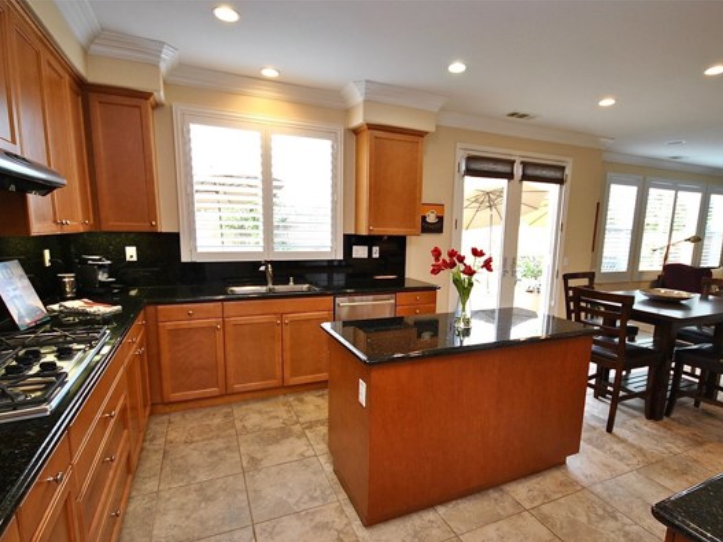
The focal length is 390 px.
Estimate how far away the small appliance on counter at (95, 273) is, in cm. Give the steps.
Endpoints: (76, 278), (114, 278)
Physical size ≈ 27.9 cm
Size in pixels = 114 − 76 = 38 px
Depth = focal length × physical size ÷ size in pixels = 390 × 27.9 ÷ 38 = 286.3 cm
